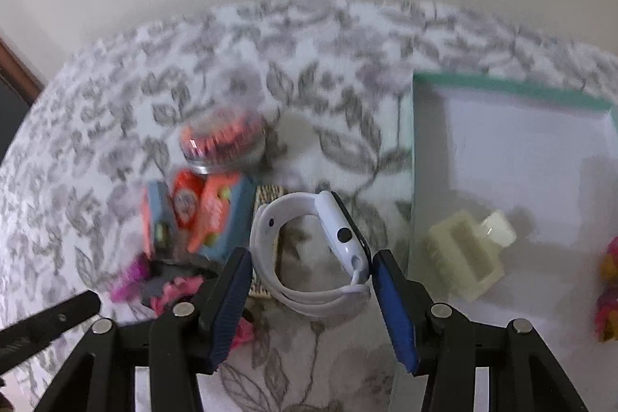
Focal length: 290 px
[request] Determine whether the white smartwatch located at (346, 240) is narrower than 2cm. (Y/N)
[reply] N
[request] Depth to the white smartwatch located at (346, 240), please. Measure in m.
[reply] 0.112m
